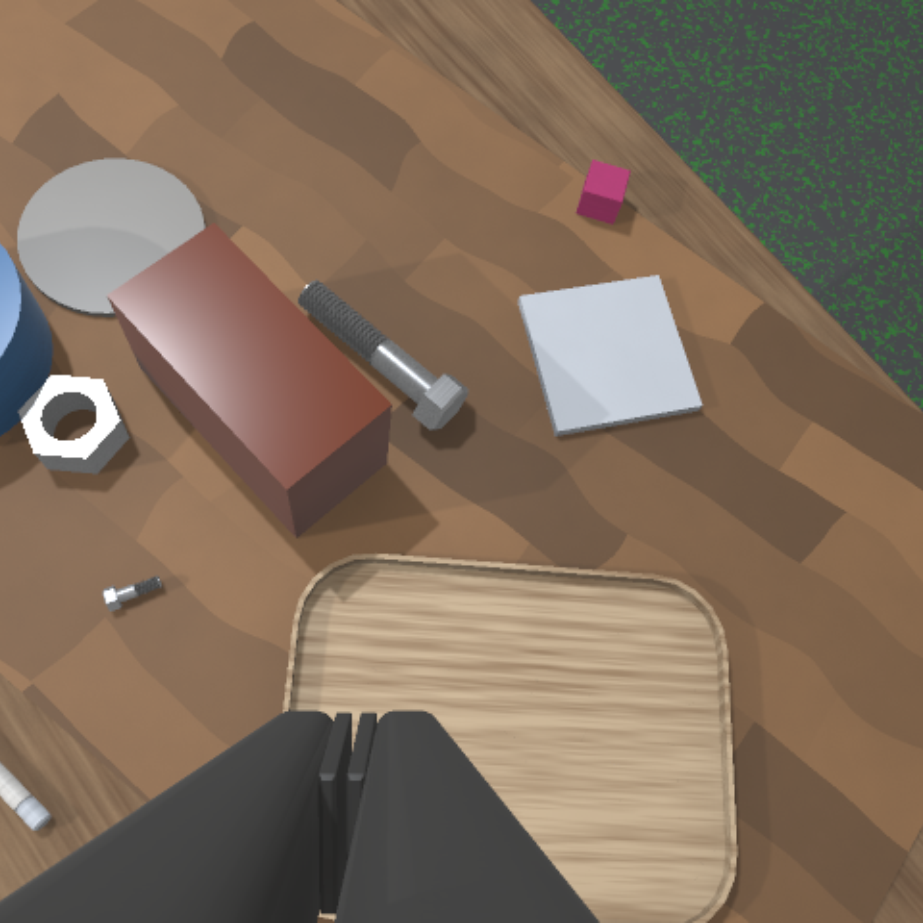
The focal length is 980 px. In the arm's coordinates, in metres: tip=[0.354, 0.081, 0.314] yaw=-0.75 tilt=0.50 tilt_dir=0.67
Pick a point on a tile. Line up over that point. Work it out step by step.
Tile: at (608, 354)
Where the gripper would land: (355, 813)
Offset right in the picture ~ 0.119 m
Offset up in the picture ~ 0.217 m
Picture right, in the arm's axes = (cos(yaw), sin(yaw)) = (cos(-0.75), sin(-0.75)) = (0.732, -0.682)
Picture up, in the arm's axes = (-sin(yaw), cos(yaw)) = (0.682, 0.732)
Move = offset right * picture right + offset up * picture up = 0.119 * (0.732, -0.682) + 0.217 * (0.682, 0.732) = (0.235, 0.078) m
Target = tip + move = (0.354, 0.081) + (0.235, 0.078) = (0.589, 0.159) m
Distance to move = sqrt(0.235**2 + 0.078**2) = 0.248 m
Lined up already (within 0.02 m)? 0.248 >= 0.02, so no
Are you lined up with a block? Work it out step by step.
Block: at (254, 377)
Where the gripper would land: (355, 813)
Offset right in the picture ~ -0.047 m
Offset up in the picture ~ 0.167 m
Picture right, in the arm's axes = (cos(yaw), sin(yaw)) = (cos(-0.75), sin(-0.75)) = (0.732, -0.682)
Picture up, in the arm's axes = (-sin(yaw), cos(yaw)) = (0.682, 0.732)
Move = offset right * picture right + offset up * picture up = -0.047 * (0.732, -0.682) + 0.167 * (0.682, 0.732) = (0.079, 0.154) m
Target = tip + move = (0.354, 0.081) + (0.079, 0.154) = (0.433, 0.235) m
Distance to move = sqrt(0.079**2 + 0.154**2) = 0.173 m
Lined up (within 0.02 m)? 0.173 >= 0.02, so no
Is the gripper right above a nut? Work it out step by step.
Nut: at (64, 402)
Where the gripper would land: (355, 813)
Offset right in the picture ~ -0.139 m
Offset up in the picture ~ 0.178 m
Picture right, in the arm's axes = (cos(yaw), sin(yaw)) = (cos(-0.75), sin(-0.75)) = (0.732, -0.682)
Picture up, in the arm's axes = (-sin(yaw), cos(yaw)) = (0.682, 0.732)
Move = offset right * picture right + offset up * picture up = -0.139 * (0.732, -0.682) + 0.178 * (0.682, 0.732) = (0.020, 0.225) m
Target = tip + move = (0.354, 0.081) + (0.020, 0.225) = (0.374, 0.306) m
Distance to move = sqrt(0.020**2 + 0.225**2) = 0.226 m
Lined up (within 0.02 m)? 0.226 >= 0.02, so no
